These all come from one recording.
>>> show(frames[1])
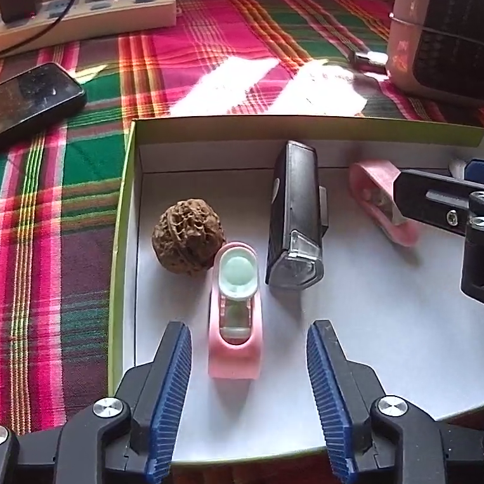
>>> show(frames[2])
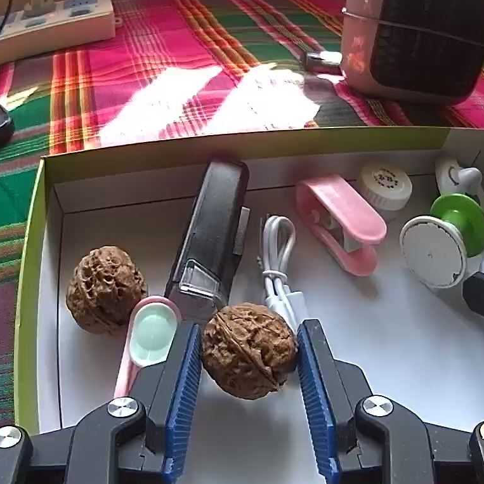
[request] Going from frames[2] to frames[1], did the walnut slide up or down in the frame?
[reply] up
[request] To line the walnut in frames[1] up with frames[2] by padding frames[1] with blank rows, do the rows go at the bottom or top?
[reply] top
